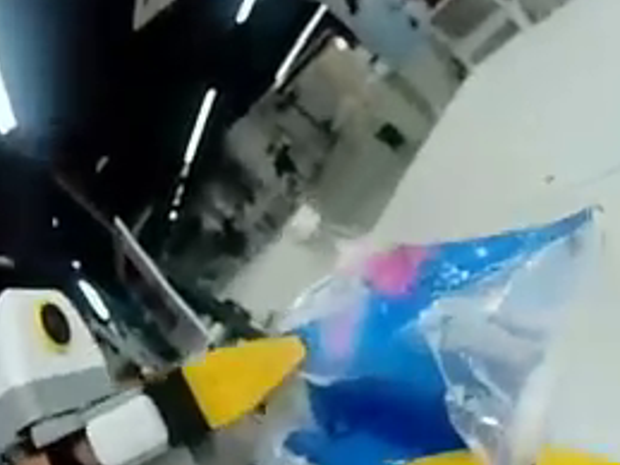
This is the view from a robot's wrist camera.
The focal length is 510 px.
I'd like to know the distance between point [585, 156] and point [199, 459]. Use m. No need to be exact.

Around 0.42 meters.

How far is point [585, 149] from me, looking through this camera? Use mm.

Around 434 millimeters.

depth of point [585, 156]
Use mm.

Around 427 millimeters.

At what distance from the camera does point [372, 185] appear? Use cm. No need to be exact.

Around 522 centimeters.

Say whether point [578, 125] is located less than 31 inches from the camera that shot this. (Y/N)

Y.

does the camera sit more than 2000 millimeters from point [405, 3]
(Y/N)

Y.

